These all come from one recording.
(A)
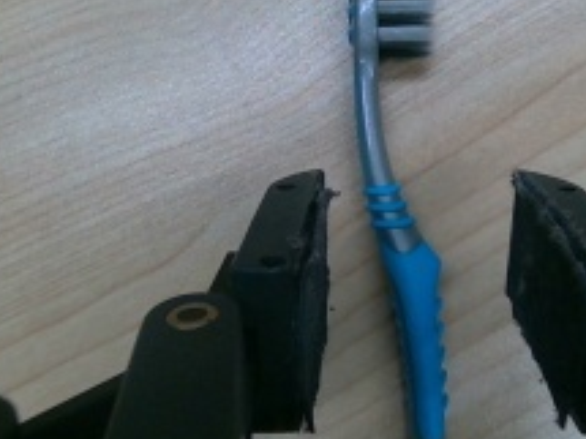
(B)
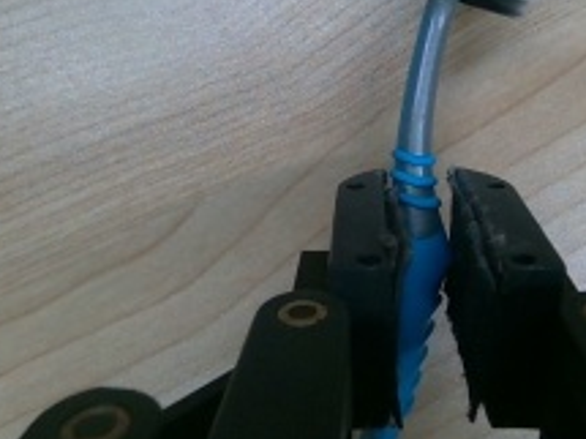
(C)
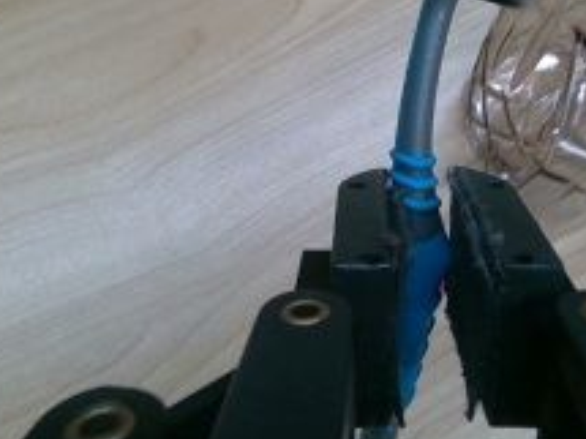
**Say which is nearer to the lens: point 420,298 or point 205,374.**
point 420,298

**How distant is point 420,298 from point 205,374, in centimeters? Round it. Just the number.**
11

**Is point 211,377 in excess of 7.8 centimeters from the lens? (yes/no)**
yes

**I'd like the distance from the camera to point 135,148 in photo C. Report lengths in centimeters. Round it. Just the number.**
22

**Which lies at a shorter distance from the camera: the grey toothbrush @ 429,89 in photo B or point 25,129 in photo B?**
grey toothbrush @ 429,89 in photo B

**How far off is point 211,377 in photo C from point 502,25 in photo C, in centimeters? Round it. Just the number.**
14

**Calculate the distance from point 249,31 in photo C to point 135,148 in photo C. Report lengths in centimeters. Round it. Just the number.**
6

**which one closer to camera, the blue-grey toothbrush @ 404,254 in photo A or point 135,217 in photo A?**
blue-grey toothbrush @ 404,254 in photo A

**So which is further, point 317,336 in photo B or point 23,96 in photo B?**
point 23,96 in photo B

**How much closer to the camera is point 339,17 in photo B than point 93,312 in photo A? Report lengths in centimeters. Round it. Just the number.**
2

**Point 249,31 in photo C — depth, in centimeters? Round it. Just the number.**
23

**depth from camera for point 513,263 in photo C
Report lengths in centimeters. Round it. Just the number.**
8

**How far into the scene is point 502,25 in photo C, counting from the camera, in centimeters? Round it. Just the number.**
17

